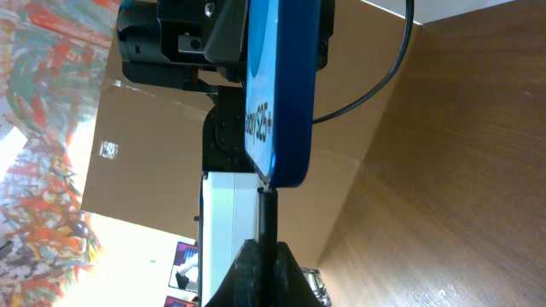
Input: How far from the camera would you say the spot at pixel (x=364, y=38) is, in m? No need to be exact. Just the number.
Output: 0.76
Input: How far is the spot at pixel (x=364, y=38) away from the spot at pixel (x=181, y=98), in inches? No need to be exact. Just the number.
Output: 21
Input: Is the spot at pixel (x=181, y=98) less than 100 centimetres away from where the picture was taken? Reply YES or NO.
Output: YES
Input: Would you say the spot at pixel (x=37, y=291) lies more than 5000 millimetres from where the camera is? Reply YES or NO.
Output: NO
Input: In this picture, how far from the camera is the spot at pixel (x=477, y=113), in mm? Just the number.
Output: 501
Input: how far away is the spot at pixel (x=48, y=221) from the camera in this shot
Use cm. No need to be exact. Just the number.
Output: 228
